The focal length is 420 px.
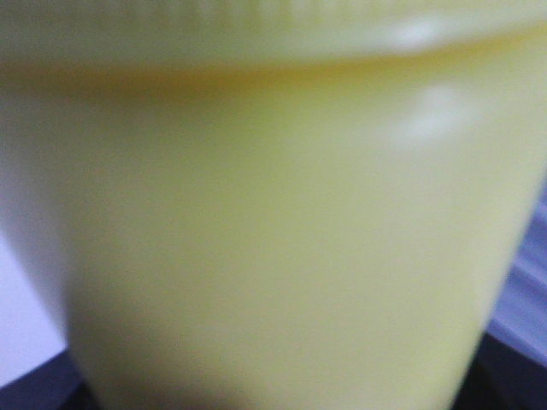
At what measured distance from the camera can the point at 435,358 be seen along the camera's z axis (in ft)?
0.242

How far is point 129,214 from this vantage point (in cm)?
10.3

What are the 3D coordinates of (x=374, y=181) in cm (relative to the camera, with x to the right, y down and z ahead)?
(2.8, -0.4, 11.4)

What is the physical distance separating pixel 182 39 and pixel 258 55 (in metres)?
0.037

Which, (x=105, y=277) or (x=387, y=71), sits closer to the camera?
(x=105, y=277)

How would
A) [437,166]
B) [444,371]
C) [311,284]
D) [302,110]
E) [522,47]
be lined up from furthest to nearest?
[522,47]
[437,166]
[302,110]
[311,284]
[444,371]

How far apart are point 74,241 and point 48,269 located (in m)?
0.017

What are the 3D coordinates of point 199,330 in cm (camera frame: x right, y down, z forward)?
(-1.5, 2.8, 8.8)

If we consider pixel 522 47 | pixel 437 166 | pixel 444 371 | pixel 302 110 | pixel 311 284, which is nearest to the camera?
pixel 444 371

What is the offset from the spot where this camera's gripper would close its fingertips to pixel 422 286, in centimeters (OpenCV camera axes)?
(3.9, -0.6, 0.1)

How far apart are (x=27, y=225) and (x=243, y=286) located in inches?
3.52

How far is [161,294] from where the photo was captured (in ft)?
0.279

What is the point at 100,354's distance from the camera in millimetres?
68

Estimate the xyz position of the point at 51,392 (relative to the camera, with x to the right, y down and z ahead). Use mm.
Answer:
(-32, 29, 62)

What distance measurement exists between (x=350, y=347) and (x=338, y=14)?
150 mm

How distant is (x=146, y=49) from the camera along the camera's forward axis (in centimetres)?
13.4

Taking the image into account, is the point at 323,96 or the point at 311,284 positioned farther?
the point at 323,96

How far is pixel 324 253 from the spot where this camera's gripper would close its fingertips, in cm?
2.9

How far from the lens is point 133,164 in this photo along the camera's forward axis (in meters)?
0.110

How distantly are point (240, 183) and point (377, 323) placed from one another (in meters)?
0.043

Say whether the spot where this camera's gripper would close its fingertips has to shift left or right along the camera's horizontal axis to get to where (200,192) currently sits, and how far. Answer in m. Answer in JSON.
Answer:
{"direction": "left", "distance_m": 0.020}

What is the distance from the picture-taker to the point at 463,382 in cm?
6.6

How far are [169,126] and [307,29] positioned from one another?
3.67 inches

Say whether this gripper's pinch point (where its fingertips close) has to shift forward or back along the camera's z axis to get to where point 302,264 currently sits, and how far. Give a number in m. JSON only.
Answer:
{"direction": "back", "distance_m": 0.024}

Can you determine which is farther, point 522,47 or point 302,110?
point 522,47

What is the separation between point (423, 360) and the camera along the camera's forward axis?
0.077 metres

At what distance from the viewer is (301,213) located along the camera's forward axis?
0.326 feet
